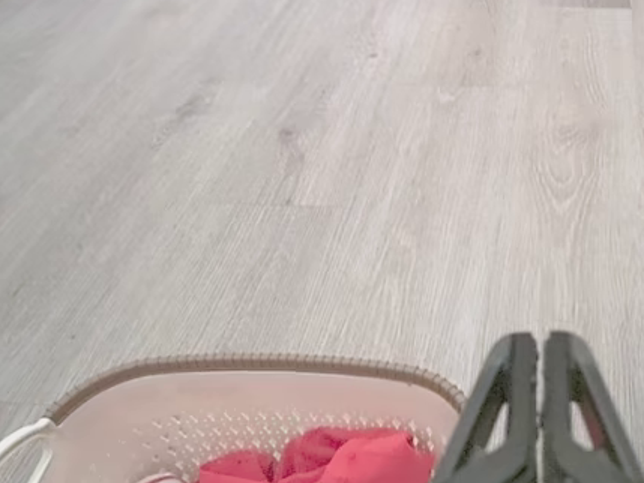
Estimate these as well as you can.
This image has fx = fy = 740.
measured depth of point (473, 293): 30.2 inches
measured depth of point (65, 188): 41.5 inches
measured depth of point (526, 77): 42.8 inches
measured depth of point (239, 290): 33.2 inches
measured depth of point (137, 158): 42.7 inches
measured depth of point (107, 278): 35.4 inches
